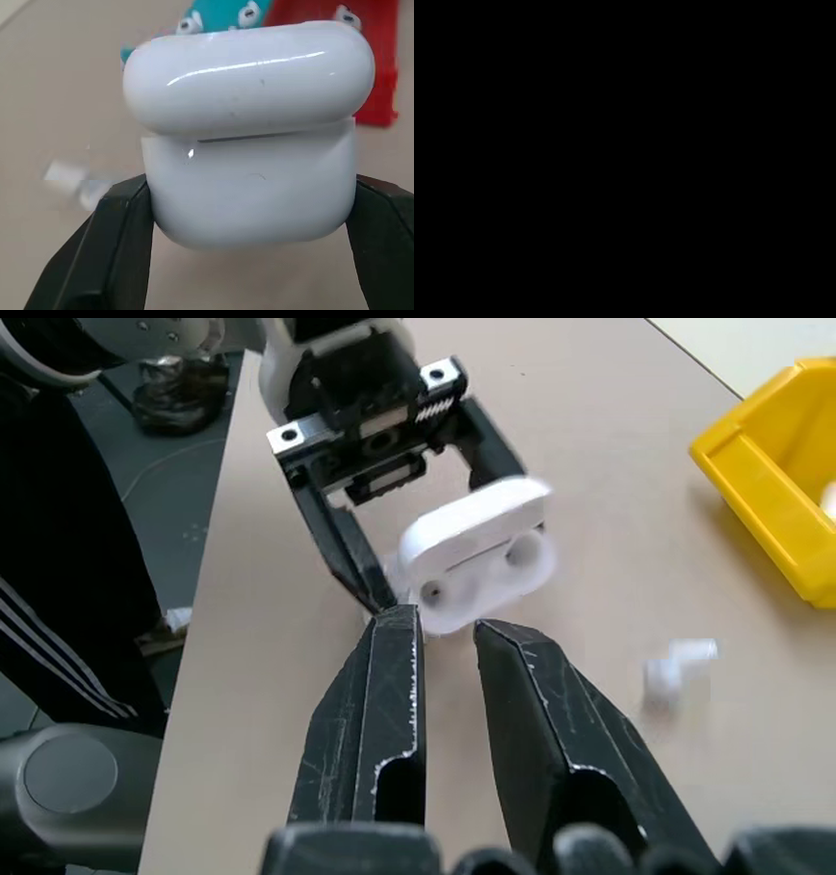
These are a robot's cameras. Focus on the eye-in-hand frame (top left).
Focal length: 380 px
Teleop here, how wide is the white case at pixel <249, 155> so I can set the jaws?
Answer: About 1.8 inches
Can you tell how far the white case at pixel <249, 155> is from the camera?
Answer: About 3.2 inches
